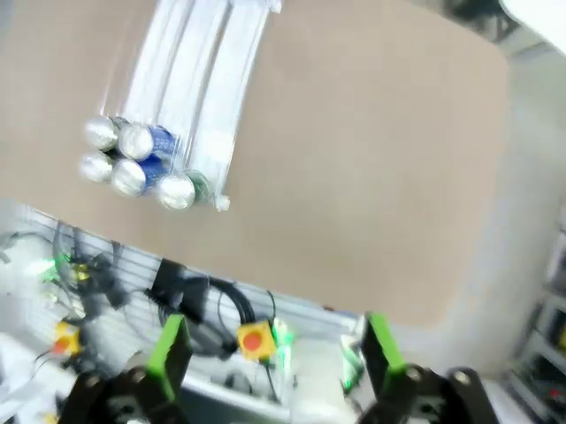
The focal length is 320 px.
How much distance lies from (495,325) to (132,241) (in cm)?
182.5

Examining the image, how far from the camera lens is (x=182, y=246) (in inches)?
22.62

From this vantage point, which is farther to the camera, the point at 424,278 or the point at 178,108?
the point at 424,278

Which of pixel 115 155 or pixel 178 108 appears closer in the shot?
pixel 115 155

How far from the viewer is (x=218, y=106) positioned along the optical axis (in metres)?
0.52

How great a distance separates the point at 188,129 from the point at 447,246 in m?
0.52

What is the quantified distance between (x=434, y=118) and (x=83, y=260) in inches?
34.68

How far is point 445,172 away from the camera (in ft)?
1.74

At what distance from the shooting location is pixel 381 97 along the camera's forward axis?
1.676 feet

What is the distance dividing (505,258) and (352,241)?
137.3cm

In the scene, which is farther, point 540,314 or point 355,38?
point 540,314

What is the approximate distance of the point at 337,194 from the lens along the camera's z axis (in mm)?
544

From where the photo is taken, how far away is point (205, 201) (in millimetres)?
542

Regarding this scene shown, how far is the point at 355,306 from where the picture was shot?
0.57 meters

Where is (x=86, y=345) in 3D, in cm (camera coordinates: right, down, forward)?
(-57.4, 36.4, 76.7)

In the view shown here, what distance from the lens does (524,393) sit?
4.086 feet

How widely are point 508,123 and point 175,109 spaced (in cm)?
158.6

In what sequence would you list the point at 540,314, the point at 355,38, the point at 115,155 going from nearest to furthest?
the point at 115,155
the point at 355,38
the point at 540,314

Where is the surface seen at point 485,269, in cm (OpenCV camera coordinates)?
(104.5, 25.4, 143.5)

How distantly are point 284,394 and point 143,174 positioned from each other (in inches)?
22.17

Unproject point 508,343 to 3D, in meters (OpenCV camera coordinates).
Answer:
(1.332, 0.726, 1.486)

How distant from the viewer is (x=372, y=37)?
0.49 m

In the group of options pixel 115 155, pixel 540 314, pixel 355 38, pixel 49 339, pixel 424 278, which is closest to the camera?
pixel 115 155
